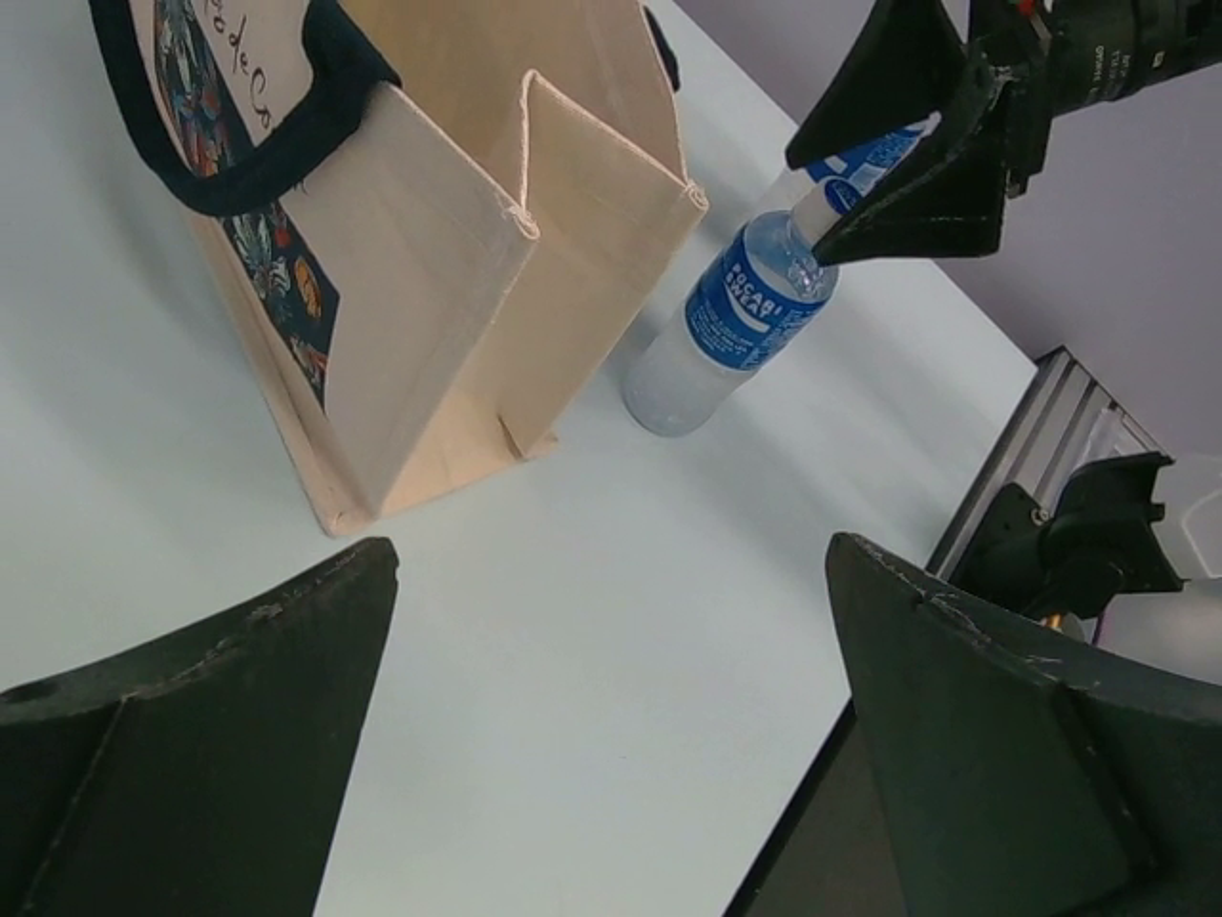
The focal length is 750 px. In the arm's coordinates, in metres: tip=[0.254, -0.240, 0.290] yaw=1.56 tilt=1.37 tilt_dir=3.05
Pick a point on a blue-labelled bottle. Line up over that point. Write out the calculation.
Blue-labelled bottle: pixel (766, 285)
Going straight down, the gripper lands at: (412, 730)
Offset right in the image ≈ 0.139 m
Offset up in the image ≈ 0.214 m
Image right, in the arm's axes = (cos(yaw), sin(yaw)) = (cos(1.56), sin(1.56)) = (0.011, 1.000)
Image up, in the arm's axes = (-sin(yaw), cos(yaw)) = (-1.000, 0.011)
Move = offset right × image right + offset up × image up = 0.139 × (0.011, 1.000) + 0.214 × (-1.000, 0.011) = (-0.212, 0.141) m
New position = tip + move = (0.254, -0.240) + (-0.212, 0.141) = (0.042, -0.099) m
Distance to move = √((-0.212)² + 0.141²) = 0.255 m
Lined up before moving (within 0.02 m)? 0.255 ≥ 0.02, so no
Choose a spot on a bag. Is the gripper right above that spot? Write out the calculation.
Bag: pixel (443, 211)
Going straight down, the gripper lands at: (412, 730)
Offset right in the image ≈ -0.037 m (measured parallel to the ground, though from here the point appears right of the landing spot)
Offset up in the image ≈ 0.124 m
Image right, in the arm's axes = (cos(yaw), sin(yaw)) = (cos(1.56), sin(1.56)) = (0.011, 1.000)
Image up, in the arm's axes = (-sin(yaw), cos(yaw)) = (-1.000, 0.011)
Move = offset right × image right + offset up × image up = -0.037 × (0.011, 1.000) + 0.124 × (-1.000, 0.011) = (-0.124, -0.036) m
New position = tip + move = (0.254, -0.240) + (-0.124, -0.036) = (0.130, -0.276) m
Distance to move = √((-0.124)² + (-0.036)²) = 0.129 m
Lined up (within 0.02 m)? 0.129 ≥ 0.02, so no
